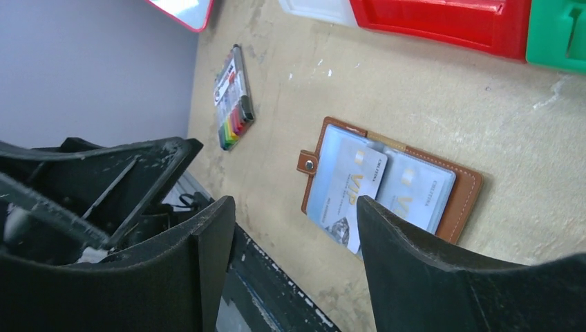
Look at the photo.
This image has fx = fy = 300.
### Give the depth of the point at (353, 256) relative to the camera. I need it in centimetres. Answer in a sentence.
The distance from the camera to the point at (353, 256) is 26.7 centimetres.

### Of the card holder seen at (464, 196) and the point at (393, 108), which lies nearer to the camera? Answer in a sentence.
Comparing the card holder seen at (464, 196) with the point at (393, 108), the nearer to the camera is the card holder seen at (464, 196).

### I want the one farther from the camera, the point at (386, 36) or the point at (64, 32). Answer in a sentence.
Measured from the camera, the farther of the point at (386, 36) and the point at (64, 32) is the point at (64, 32).

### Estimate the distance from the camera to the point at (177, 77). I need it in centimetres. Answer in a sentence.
From the viewpoint of this photo, the point at (177, 77) is 70.3 centimetres away.

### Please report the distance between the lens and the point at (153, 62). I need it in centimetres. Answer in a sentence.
In this image, the depth of the point at (153, 62) is roughly 66.7 centimetres.

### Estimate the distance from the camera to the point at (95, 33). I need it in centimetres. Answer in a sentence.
By my estimate, the point at (95, 33) is 60.0 centimetres from the camera.

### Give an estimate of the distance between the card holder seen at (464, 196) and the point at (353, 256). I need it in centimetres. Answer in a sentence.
A string stretched from the card holder seen at (464, 196) to the point at (353, 256) would measure 11.8 centimetres.

